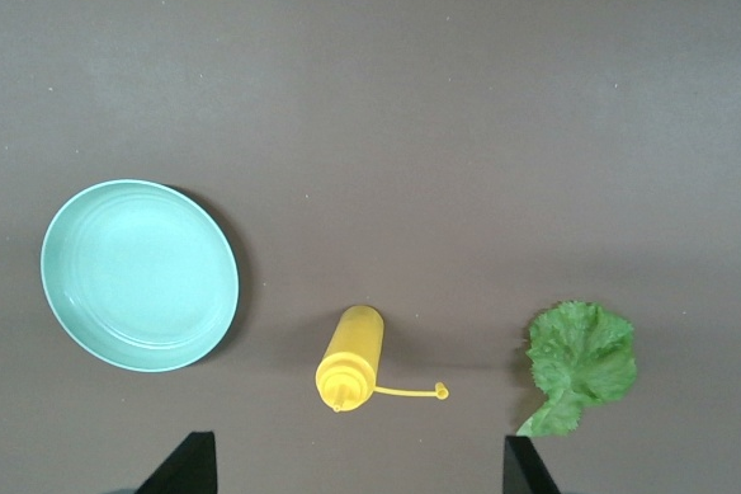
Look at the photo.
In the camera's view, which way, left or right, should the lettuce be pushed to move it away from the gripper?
Right
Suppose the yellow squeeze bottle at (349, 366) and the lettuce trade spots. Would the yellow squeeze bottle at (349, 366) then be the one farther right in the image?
Yes
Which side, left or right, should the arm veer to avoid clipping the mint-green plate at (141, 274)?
Right
